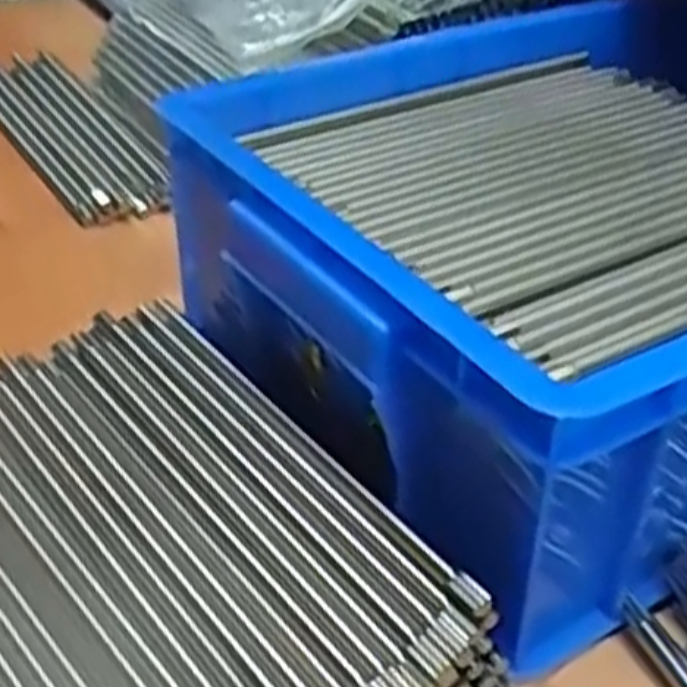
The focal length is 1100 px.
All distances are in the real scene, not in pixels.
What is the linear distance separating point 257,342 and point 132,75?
0.35 m

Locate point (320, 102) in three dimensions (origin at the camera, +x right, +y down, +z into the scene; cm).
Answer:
(-1.1, -11.4, 51.5)

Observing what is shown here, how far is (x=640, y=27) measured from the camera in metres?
0.61

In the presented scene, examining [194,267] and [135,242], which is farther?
[135,242]

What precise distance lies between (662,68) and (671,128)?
13.0 cm

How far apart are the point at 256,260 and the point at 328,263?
0.171 ft

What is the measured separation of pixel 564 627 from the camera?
0.39m

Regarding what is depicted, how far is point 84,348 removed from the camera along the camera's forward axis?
1.592 feet

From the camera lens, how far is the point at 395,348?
0.37 m

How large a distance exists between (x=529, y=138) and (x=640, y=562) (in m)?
0.21

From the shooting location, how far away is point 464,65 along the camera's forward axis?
0.55 metres

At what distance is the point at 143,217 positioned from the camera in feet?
2.10

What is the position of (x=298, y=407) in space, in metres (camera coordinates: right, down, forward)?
(-0.019, 0.027, 0.476)

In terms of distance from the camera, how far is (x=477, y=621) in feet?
1.17

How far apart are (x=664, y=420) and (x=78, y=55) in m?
0.80

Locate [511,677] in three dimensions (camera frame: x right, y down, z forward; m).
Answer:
(0.057, 0.113, 0.377)

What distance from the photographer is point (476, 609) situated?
353mm

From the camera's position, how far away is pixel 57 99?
83.1cm

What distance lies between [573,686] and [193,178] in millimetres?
263

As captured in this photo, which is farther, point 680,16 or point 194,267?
point 680,16
